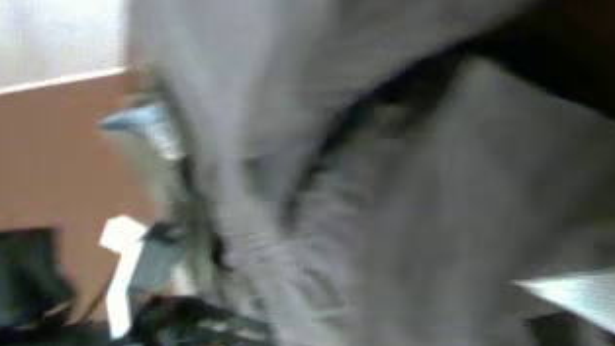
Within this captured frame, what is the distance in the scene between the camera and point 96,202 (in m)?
1.058

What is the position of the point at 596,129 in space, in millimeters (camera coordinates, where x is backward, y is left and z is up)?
(-130, -62, 9)

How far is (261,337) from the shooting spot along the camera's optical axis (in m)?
0.470

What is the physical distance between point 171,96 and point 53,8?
0.315 m

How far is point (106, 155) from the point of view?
108.0 cm

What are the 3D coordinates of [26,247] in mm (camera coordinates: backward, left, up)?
(-455, 192, -51)

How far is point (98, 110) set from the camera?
1.091m

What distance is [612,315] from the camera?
5.20 inches

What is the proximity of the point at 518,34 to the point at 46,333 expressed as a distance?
0.400m

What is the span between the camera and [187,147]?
603 millimetres

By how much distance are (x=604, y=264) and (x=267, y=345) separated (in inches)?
14.25

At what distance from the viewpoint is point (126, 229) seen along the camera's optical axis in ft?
1.514

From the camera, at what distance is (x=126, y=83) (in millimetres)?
1096

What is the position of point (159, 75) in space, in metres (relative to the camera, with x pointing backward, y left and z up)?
(-0.639, 0.143, 0.096)

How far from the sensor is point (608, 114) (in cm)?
14.0
